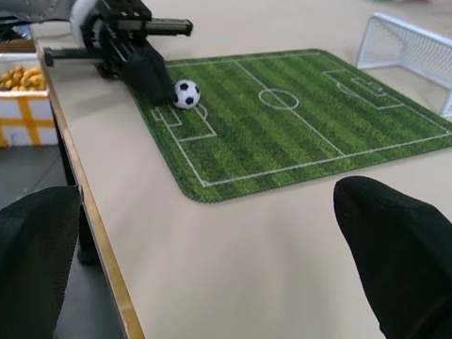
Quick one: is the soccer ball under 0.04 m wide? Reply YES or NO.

YES.

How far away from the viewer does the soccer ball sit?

About 0.281 m.

